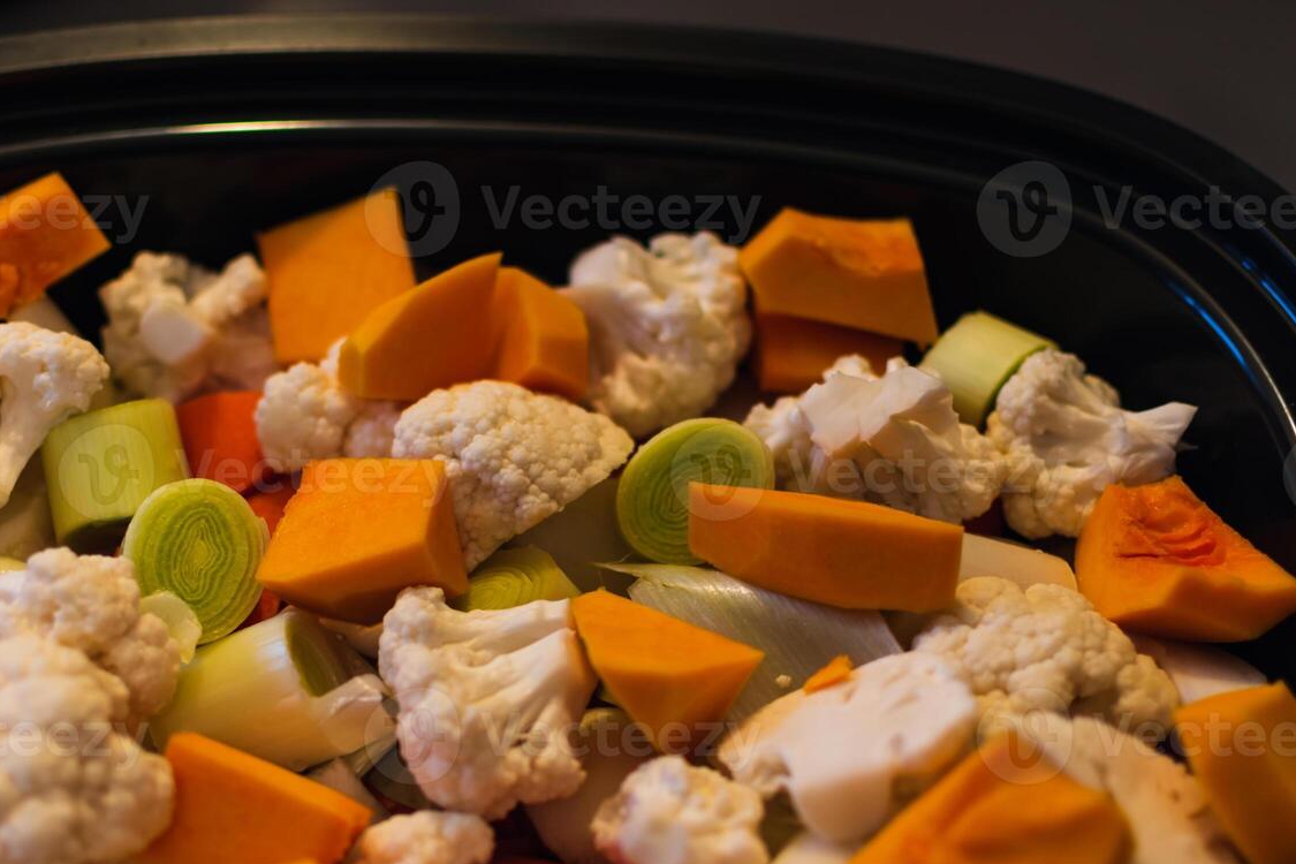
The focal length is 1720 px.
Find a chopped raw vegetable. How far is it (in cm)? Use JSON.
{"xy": [763, 626], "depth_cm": 30.0}
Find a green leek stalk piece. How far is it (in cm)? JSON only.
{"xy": [279, 695], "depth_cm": 28.8}
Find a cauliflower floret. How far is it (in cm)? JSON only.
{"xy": [25, 778], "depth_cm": 25.5}
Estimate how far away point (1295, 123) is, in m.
0.38
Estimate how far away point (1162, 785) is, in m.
0.27
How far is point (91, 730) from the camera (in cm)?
26.3
